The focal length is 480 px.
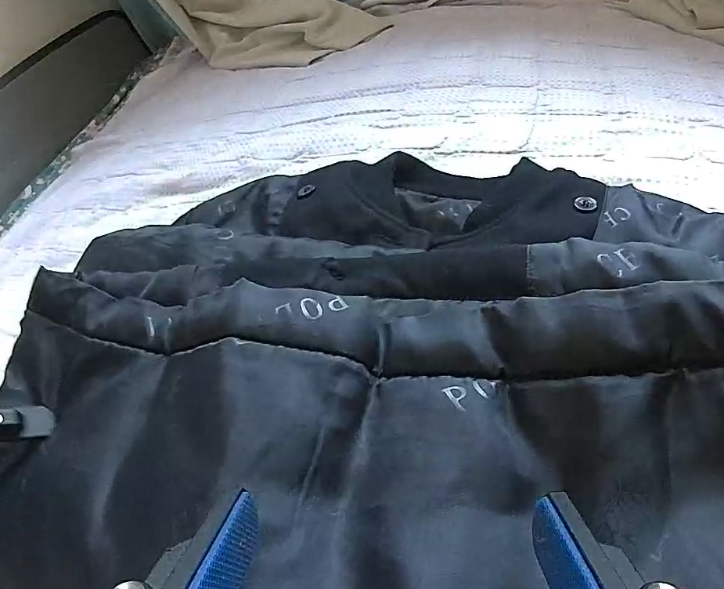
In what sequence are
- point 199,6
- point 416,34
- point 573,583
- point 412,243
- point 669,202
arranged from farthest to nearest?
point 199,6
point 416,34
point 412,243
point 669,202
point 573,583

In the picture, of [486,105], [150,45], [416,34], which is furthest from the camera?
[150,45]

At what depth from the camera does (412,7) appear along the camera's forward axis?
30.67 inches

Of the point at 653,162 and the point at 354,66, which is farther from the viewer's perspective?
the point at 354,66

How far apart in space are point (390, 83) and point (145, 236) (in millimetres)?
362

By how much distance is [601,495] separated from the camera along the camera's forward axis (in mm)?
135

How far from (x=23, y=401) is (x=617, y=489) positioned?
30.1cm

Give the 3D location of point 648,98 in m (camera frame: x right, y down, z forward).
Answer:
(0.284, -0.214, 0.404)

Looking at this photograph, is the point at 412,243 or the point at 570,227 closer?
the point at 570,227

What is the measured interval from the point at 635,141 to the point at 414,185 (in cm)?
20.2

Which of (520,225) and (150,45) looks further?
(150,45)

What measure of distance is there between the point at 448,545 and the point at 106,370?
19.4 centimetres

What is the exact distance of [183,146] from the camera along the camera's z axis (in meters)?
0.612

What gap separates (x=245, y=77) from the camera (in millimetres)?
741

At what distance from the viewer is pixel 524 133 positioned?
404mm

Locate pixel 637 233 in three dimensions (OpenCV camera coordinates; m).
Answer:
(0.154, -0.040, 0.242)

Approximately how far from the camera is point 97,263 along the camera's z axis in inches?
12.95

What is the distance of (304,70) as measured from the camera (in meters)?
0.681

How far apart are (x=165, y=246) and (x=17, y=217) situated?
0.631 meters

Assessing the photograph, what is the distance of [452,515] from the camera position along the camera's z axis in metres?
0.143

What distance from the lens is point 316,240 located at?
0.317 meters

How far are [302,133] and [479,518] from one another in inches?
18.28

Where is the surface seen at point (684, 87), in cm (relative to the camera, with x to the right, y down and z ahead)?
(34.2, -24.5, 41.1)
